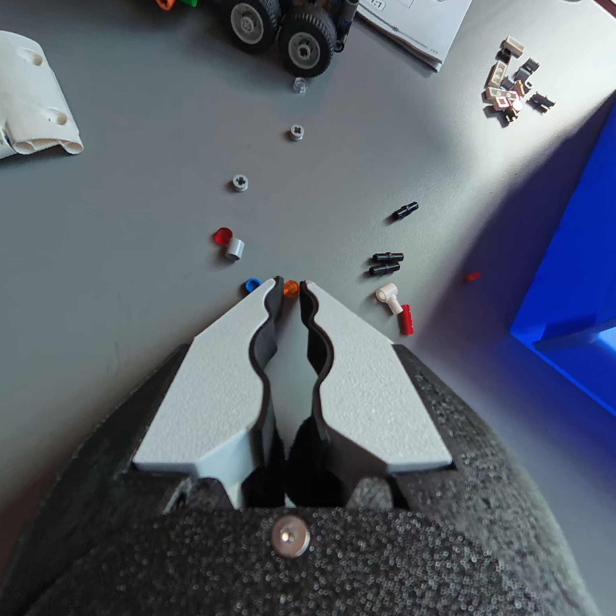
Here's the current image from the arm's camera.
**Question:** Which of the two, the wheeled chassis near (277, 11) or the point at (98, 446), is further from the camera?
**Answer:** The wheeled chassis near (277, 11).

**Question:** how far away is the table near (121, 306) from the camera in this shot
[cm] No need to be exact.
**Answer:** 13 cm.

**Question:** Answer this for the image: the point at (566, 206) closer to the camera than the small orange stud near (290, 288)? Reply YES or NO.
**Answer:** NO.

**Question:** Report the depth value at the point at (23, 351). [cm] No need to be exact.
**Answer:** 12 cm.

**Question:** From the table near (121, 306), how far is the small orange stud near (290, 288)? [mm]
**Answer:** 75 mm.

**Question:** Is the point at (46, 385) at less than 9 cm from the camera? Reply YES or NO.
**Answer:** NO.

